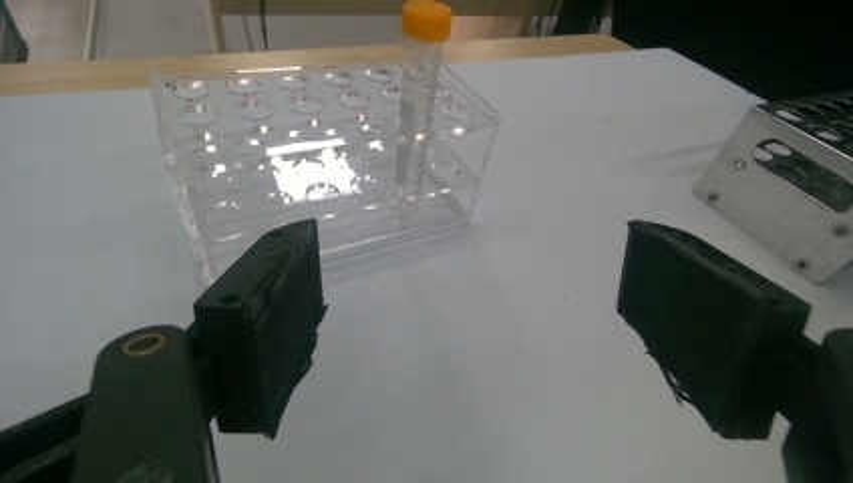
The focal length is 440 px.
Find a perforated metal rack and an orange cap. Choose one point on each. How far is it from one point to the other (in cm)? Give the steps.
Perforated metal rack: at (777, 178), depth ≈ 28.5 cm
Orange cap: at (427, 27), depth ≈ 17.9 cm
Gap in the image plane ≈ 23.5 cm
Depth gap = 28.5 - 17.9 = 10.6 cm
Total distance = √(gap in the image plane² + depth gap²) = √(23.5² + 10.6²) = 25.8 cm
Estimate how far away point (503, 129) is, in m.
0.365
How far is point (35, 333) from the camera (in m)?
0.184
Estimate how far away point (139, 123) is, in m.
0.300
